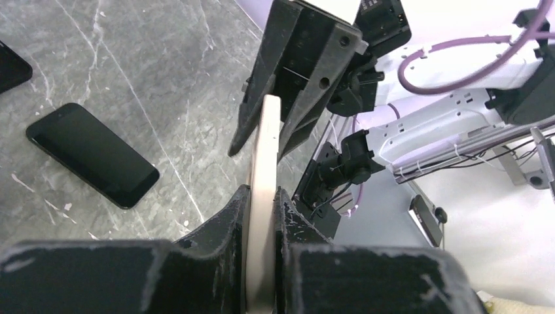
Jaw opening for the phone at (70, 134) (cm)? 7.1 cm.
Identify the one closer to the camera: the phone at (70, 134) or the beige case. The beige case.
